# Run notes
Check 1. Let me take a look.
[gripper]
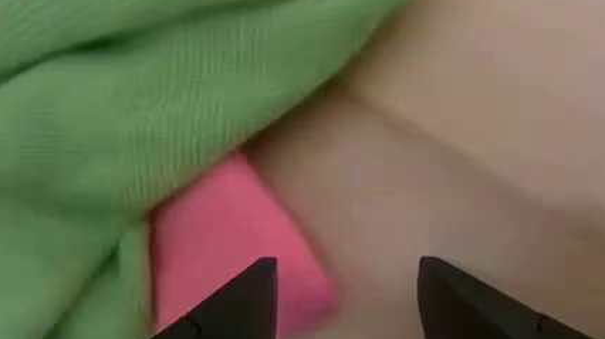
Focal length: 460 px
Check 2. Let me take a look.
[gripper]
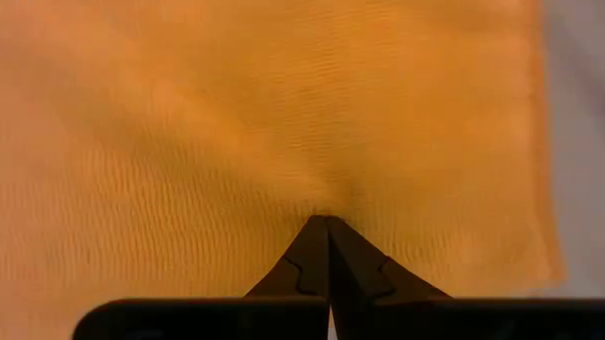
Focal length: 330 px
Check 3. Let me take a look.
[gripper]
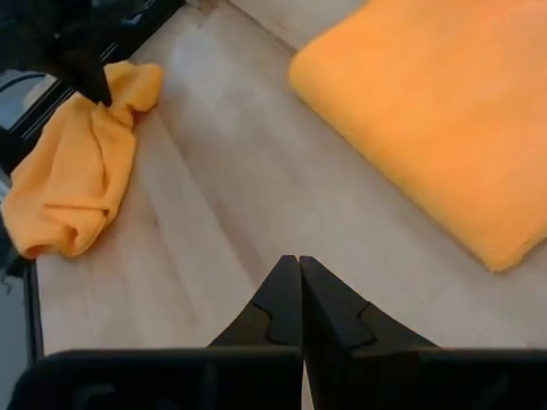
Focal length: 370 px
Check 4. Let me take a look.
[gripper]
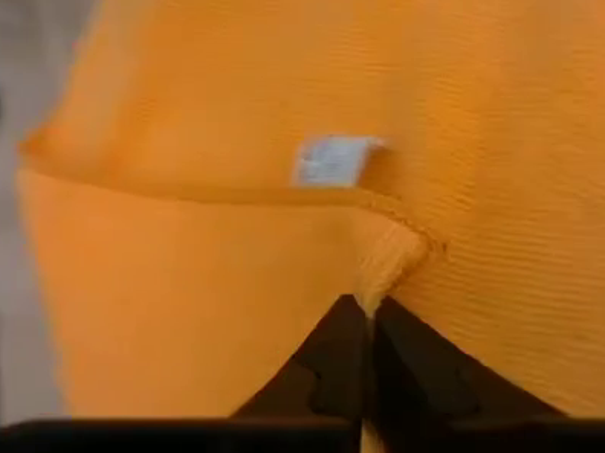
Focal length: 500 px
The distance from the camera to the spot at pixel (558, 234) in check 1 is 10.1 centimetres.
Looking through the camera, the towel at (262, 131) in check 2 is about 10.8 centimetres away.
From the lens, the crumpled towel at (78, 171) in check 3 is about 35.8 centimetres away.
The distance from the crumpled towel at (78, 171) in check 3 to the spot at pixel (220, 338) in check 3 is 35.3 centimetres.
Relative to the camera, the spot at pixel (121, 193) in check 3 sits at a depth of 34.5 centimetres.
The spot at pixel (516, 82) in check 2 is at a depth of 10.8 centimetres.
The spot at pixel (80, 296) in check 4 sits 17.0 centimetres from the camera.
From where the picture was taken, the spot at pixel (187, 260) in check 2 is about 11.0 centimetres away.
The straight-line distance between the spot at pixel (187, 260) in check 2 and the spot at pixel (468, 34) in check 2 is 11.9 centimetres.
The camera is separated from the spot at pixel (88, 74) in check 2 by 10.4 centimetres.
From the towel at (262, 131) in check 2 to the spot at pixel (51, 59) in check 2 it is 7.1 centimetres.
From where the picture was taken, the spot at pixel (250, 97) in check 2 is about 10.7 centimetres away.
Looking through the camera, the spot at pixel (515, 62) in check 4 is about 12.8 centimetres away.
